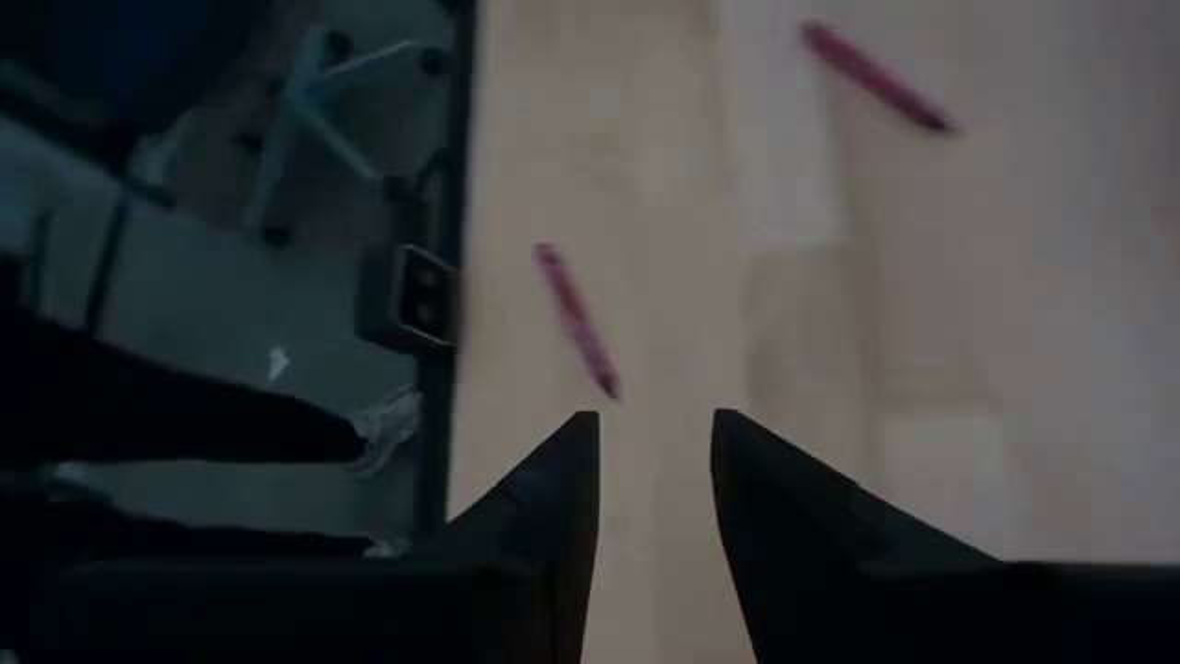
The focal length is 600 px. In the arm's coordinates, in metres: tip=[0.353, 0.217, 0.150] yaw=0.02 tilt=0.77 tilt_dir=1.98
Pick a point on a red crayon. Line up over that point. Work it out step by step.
Red crayon: at (576, 320)
Spot straight below the gripper: (750, 497)
Gap right in the picture ≈ -0.077 m
Gap up in the picture ≈ 0.088 m
Picture right, in the arm's axes = (cos(yaw), sin(yaw)) = (cos(0.02), sin(0.02)) = (1.000, 0.020)
Picture up, in the arm's axes = (-sin(yaw), cos(yaw)) = (-0.020, 1.000)
Move = gap right · picture right + gap up · picture up = -0.077 · (1.000, 0.020) + 0.088 · (-0.020, 1.000) = (-0.079, 0.086) m
Goal = tip + move = (0.353, 0.217) + (-0.079, 0.086) = (0.274, 0.303) m
Distance to move = √((-0.079)² + 0.086²) = 0.117 m
Lined up already (within 0.02 m)? 0.117 ≥ 0.02, so no
